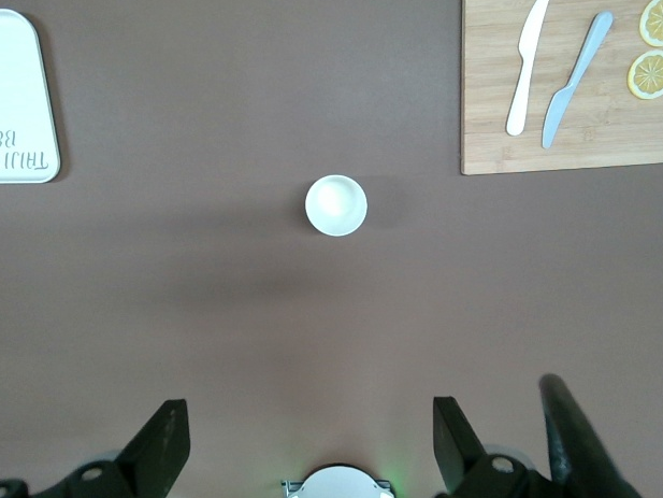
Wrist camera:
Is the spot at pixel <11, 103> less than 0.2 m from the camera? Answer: No
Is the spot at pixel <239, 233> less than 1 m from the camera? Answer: Yes
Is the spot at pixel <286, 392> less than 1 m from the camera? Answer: Yes
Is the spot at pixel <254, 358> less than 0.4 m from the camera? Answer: No
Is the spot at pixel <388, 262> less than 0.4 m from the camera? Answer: No
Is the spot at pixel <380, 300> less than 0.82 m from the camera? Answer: Yes
